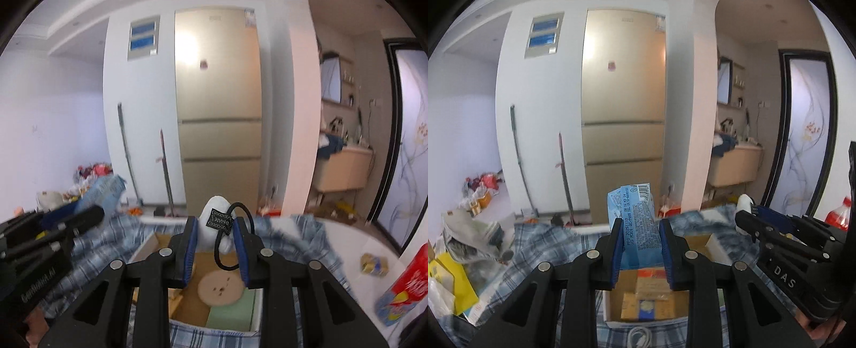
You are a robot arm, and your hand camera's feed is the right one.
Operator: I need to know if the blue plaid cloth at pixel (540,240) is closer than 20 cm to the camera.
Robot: no
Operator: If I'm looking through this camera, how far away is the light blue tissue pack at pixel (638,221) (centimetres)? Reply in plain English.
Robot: Its depth is about 11.9 cm.
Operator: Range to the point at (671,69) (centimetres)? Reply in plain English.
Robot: Looks like 128.2 cm.
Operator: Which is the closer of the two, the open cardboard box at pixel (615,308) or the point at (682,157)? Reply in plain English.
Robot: That would be the open cardboard box at pixel (615,308).
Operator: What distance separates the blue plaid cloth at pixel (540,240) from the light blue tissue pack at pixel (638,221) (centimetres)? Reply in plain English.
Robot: Roughly 32.4 cm.
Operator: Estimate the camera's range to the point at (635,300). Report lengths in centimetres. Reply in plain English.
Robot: 22.2 cm from the camera.
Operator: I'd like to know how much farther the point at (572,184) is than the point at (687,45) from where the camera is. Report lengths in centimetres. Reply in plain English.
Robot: It's 54.3 cm deeper.
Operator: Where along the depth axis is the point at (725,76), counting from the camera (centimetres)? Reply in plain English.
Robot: 153.4 cm or so.
